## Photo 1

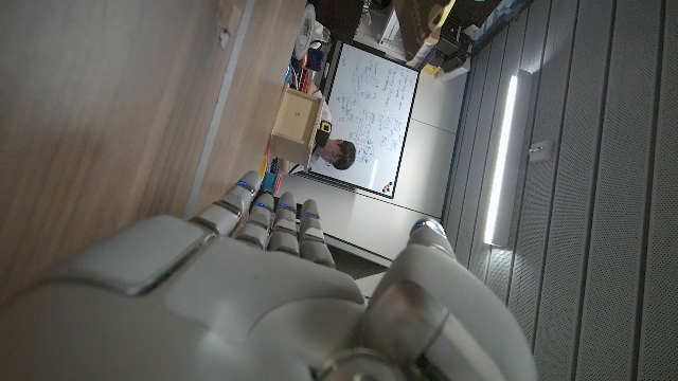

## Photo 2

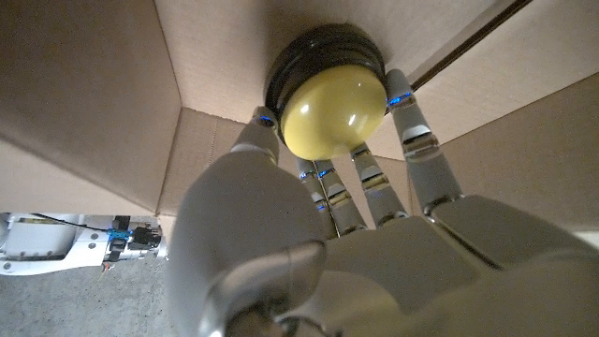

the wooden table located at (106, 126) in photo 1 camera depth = 0.12 m
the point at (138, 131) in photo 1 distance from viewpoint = 0.15 m
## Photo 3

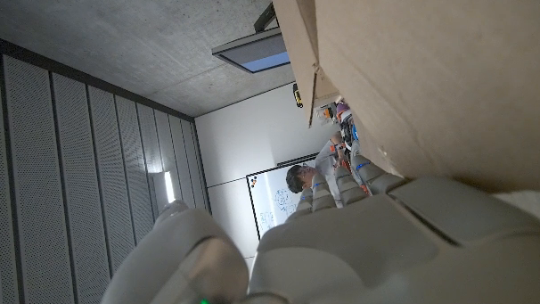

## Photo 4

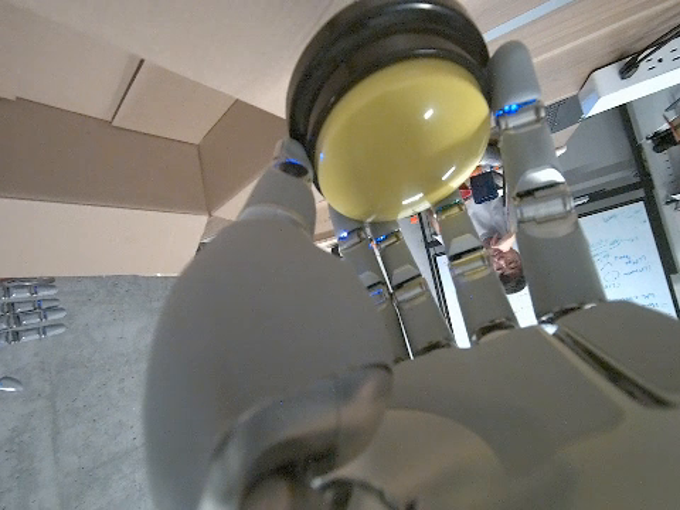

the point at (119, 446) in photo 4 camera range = 0.92 m
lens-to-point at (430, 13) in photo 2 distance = 0.12 m
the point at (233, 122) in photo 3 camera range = 2.43 m
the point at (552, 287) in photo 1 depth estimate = 1.28 m
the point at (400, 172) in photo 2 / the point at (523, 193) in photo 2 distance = 0.12 m
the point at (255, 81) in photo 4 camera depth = 0.24 m
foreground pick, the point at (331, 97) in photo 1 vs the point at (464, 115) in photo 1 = The point at (331, 97) in photo 1
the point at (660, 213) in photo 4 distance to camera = 1.63 m
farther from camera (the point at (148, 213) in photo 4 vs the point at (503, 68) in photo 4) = The point at (148, 213) in photo 4
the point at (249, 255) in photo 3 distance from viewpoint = 2.24 m
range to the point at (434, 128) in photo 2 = 0.21 m
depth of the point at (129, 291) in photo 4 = 1.06 m
